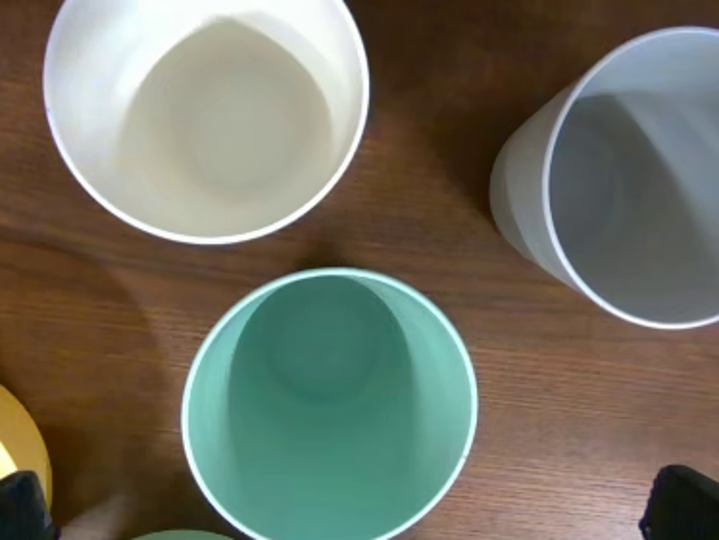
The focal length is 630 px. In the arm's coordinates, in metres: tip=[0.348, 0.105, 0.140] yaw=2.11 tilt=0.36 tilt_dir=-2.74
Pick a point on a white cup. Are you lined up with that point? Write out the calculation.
White cup: pixel (658, 173)
Spot straight below the gripper: (332, 333)
Error right in the image ≈ 0.117 m
Error up in the image ≈ 0.062 m
Image right, in the arm's axes = (cos(yaw), sin(yaw)) = (cos(2.11), sin(2.11)) = (-0.513, 0.858)
Image up, in the arm's axes = (-sin(yaw), cos(yaw)) = (-0.858, -0.513)
Move = error right · image right + error up · image up = 0.117 · (-0.513, 0.858) + 0.062 · (-0.858, -0.513) = (-0.113, 0.069) m
Target = tip + move = (0.348, 0.105) + (-0.113, 0.069) = (0.235, 0.174) m
Length of the move = √((-0.113)² + 0.069²) = 0.132 m
Lined up (within 0.02 m)? 0.132 ≥ 0.02, so no
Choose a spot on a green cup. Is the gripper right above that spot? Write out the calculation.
Green cup: pixel (329, 394)
Spot straight below the gripper: (332, 333)
Error right in the image ≈ 0.000 m
Error up in the image ≈ -0.024 m
Image right, in the arm's axes = (cos(yaw), sin(yaw)) = (cos(2.11), sin(2.11)) = (-0.513, 0.858)
Image up, in the arm's axes = (-sin(yaw), cos(yaw)) = (-0.858, -0.513)
Move = error right · image right + error up · image up = 0.000 · (-0.513, 0.858) + (-0.024) · (-0.858, -0.513) = (0.021, 0.012) m
Target = tip + move = (0.348, 0.105) + (0.021, 0.012) = (0.369, 0.117) m
Length of the move = √(0.021² + 0.012²) = 0.024 m
Lined up (within 0.02 m)? 0.024 ≥ 0.02, so no
